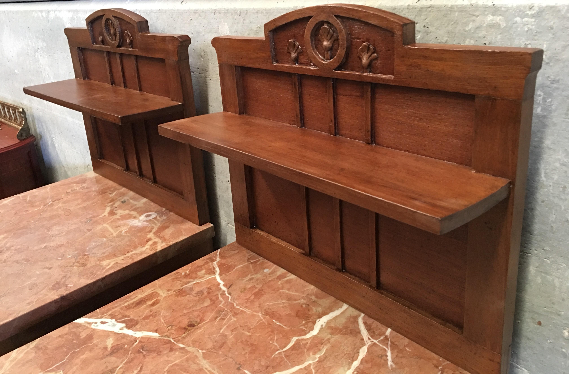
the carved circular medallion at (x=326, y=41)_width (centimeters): 7.6
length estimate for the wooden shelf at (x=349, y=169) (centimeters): 42.0
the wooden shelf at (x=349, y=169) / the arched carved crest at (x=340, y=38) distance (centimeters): 17.7
